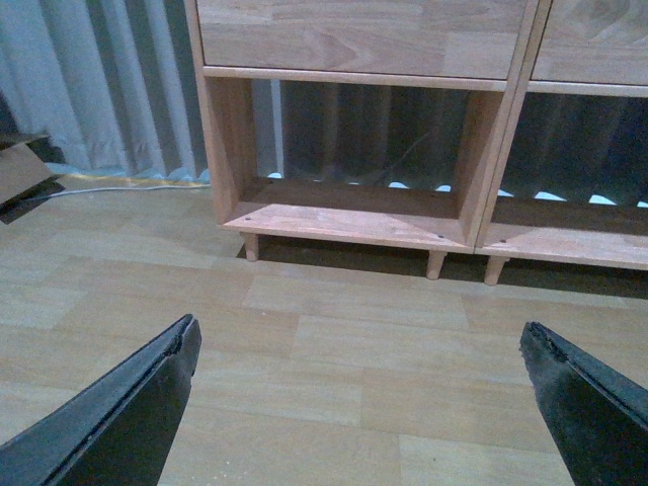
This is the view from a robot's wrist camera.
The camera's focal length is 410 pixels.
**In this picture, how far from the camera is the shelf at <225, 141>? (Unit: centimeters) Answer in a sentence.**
The estimated depth of the shelf at <225, 141> from the camera is 89.2 cm.

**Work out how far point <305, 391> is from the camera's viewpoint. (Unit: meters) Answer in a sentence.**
Point <305, 391> appears at a camera distance of 0.703 m.

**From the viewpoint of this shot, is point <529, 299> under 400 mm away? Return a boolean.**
False

